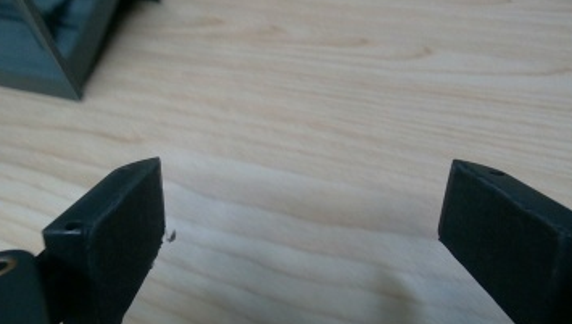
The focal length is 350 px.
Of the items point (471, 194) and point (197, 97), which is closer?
point (471, 194)

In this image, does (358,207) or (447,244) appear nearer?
(447,244)

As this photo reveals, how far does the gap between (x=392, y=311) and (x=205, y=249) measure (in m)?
0.064

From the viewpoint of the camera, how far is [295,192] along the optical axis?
0.441 ft

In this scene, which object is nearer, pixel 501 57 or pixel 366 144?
pixel 366 144

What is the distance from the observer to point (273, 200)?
132 millimetres

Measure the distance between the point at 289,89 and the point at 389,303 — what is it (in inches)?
4.07

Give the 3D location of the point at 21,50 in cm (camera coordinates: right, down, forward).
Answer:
(-12.6, -5.3, 15.9)

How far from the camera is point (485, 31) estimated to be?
0.200 m

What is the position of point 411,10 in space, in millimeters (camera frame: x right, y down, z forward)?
(74, -90, 212)

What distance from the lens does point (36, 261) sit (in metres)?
0.057

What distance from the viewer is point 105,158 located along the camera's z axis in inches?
5.62

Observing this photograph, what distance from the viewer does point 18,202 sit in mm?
129

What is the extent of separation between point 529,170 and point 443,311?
0.236ft

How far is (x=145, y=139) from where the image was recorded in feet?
0.489

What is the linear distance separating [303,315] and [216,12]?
17.8 centimetres

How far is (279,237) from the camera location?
0.123 m

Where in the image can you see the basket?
(47, 24)
